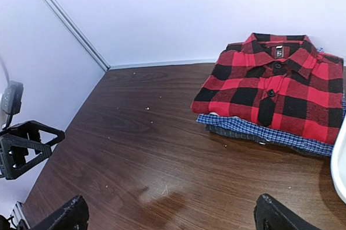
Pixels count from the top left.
Q1. The gripper needs to line up with the small black neck tag at (279, 51); what side-to-side move does that take, in millimeters? Answer in JSON. Use signs: + is right.
A1. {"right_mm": 217}

Q2. Does reaching the folded red-and-black plaid flannel shirt at (270, 91) mean moving the hand left or right? Answer in JSON.
A2. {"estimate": "right"}

Q3. Robot self-check: advance 580mm in gripper direction; still short of the small black neck tag at (279, 51)? Answer in JSON.
A3. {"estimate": false}

